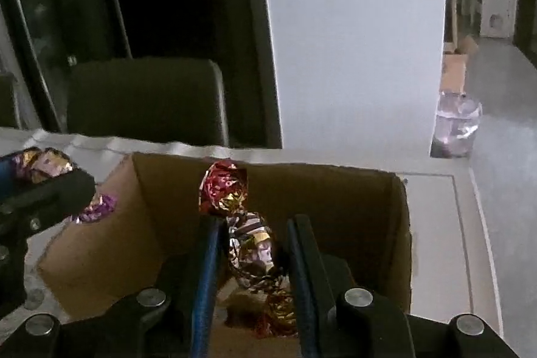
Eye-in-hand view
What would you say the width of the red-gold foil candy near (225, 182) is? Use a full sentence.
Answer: Measured across, the red-gold foil candy near (225, 182) comes to 0.6 inches.
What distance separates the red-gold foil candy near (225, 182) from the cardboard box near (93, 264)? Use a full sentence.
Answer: Between the red-gold foil candy near (225, 182) and the cardboard box near (93, 264), the distance is 8.0 inches.
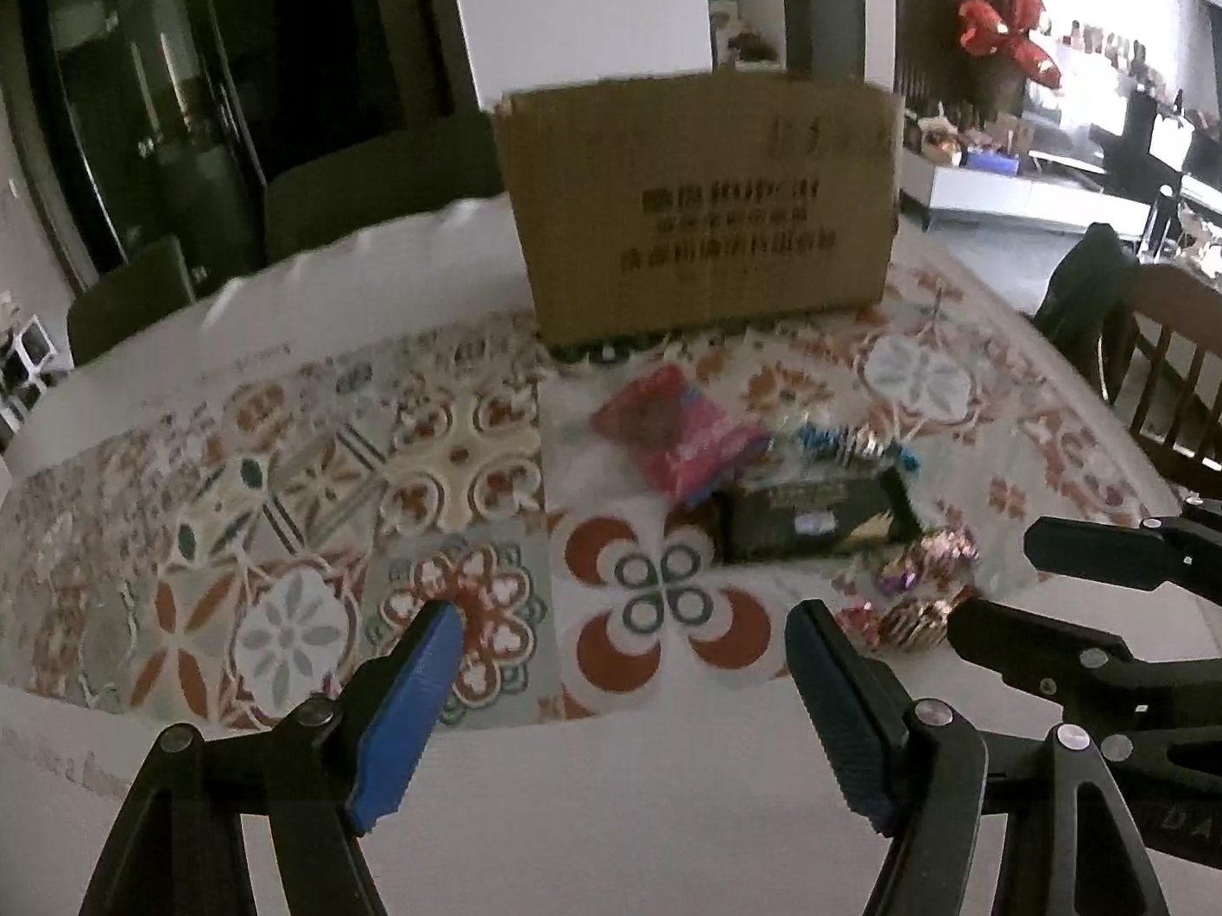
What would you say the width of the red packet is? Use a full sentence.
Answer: Measured across, the red packet comes to 1.9 inches.
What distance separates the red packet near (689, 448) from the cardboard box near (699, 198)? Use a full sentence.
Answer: Between the red packet near (689, 448) and the cardboard box near (699, 198), the distance is 5.4 inches.
